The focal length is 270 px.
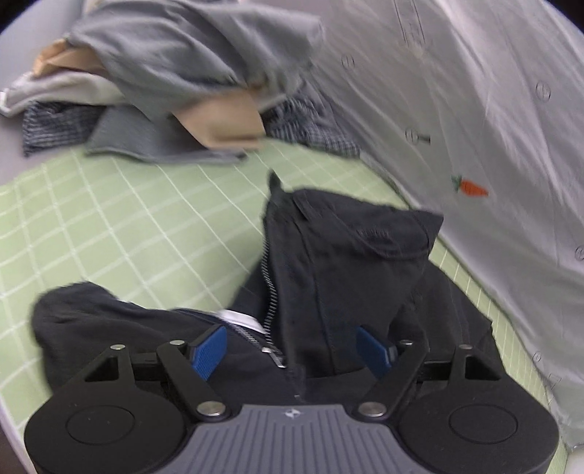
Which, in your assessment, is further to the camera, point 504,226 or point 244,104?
point 504,226

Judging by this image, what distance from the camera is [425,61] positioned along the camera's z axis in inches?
12.62

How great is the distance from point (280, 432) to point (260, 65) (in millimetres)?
330

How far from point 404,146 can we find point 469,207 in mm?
169

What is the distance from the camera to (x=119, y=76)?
0.208 metres

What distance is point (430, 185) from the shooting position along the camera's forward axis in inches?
17.86

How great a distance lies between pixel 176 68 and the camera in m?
0.227

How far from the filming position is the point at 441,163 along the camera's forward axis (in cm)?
41.5

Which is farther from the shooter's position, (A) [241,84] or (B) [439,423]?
(A) [241,84]

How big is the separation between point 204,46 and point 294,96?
0.681ft

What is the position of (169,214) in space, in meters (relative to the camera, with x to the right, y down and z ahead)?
(-0.130, -0.048, 0.273)

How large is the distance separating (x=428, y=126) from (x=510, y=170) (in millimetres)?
169

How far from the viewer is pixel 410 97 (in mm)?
382

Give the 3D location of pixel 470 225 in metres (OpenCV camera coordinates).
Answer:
(0.349, -0.064, 0.434)

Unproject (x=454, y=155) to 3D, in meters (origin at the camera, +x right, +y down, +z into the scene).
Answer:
(0.293, -0.183, 0.388)

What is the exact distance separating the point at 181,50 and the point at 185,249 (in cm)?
22.6

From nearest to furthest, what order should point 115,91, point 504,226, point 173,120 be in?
point 115,91
point 173,120
point 504,226

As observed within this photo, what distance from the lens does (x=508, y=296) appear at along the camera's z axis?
1.411 feet

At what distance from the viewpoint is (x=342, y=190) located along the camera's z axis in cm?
42.2

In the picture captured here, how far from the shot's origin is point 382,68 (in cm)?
38.1

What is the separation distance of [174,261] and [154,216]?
0.061m

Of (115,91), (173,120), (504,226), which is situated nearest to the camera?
(115,91)
